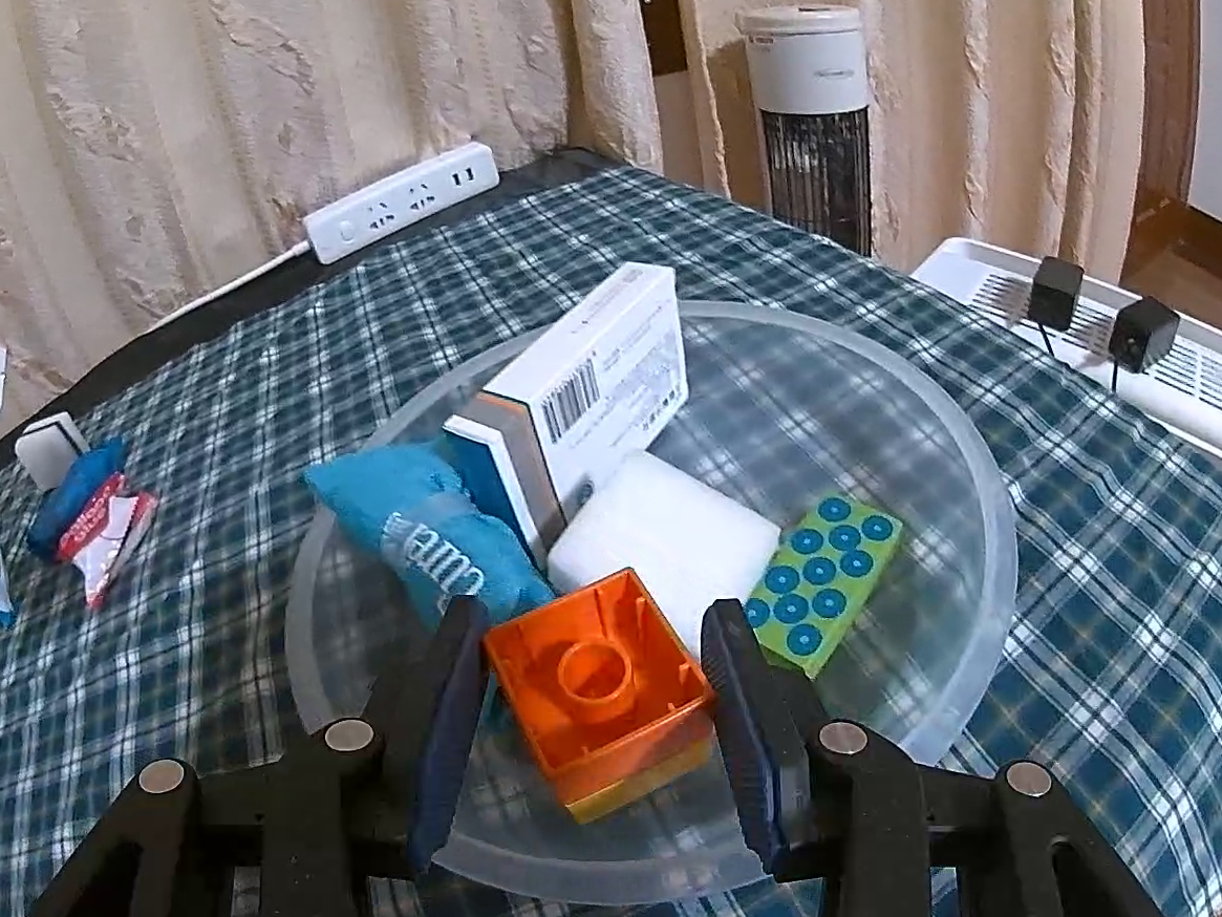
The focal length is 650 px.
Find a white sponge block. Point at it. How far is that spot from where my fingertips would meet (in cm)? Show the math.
Where the fingertips would meet: at (596, 622), depth ~ 12.9 cm
White sponge block: at (692, 546), depth ~ 17.0 cm
Ahead = object depth - fingertip depth = 17.0 - 12.9 = 4.1 cm
Right of the fingertips ~ 2.6 cm
Down from the fingertips ~ -0.9 cm
Straight-line distance = sqrt(ahead**2 + right**2 + down**2) = sqrt(4.1**2 + 2.6**2 + (-0.9)**2) = 4.9 cm
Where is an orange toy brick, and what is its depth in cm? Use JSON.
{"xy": [611, 702], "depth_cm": 10.5}
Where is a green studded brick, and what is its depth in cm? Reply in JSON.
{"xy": [827, 569], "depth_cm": 17.7}
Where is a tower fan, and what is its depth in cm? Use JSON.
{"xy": [809, 71], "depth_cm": 49.5}
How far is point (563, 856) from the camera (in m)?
0.14
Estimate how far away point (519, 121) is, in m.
0.57
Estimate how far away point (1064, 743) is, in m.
0.13
